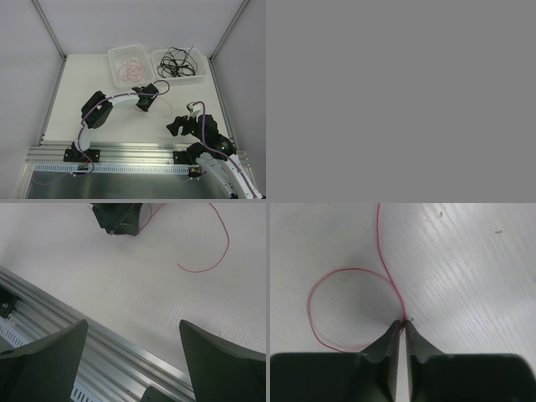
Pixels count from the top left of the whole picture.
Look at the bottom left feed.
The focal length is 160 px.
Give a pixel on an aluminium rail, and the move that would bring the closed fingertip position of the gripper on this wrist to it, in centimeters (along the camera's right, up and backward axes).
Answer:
[107, 348], offset (-5.0, -7.1, -17.7)

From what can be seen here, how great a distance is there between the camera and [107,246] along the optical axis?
36.2 centimetres

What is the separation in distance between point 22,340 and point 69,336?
392 millimetres

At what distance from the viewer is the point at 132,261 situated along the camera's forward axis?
33.5 centimetres

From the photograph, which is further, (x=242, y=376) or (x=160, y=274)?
(x=160, y=274)

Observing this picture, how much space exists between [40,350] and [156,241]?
0.300 m

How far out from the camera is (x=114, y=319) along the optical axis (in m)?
0.330

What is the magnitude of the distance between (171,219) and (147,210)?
6.0cm

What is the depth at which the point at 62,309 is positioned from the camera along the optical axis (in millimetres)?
382

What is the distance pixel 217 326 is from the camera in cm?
26.1

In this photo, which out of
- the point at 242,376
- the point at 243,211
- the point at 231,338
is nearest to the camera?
the point at 242,376

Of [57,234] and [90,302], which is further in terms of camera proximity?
[57,234]

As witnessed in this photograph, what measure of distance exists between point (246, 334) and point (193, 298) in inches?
3.78

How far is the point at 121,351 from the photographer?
0.315m

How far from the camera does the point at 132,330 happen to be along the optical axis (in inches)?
12.32

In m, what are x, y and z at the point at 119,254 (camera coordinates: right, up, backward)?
(-0.030, 0.108, -0.348)

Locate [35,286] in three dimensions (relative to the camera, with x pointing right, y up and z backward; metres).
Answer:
(-0.261, 0.047, -0.427)

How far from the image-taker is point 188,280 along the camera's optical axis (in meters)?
0.289
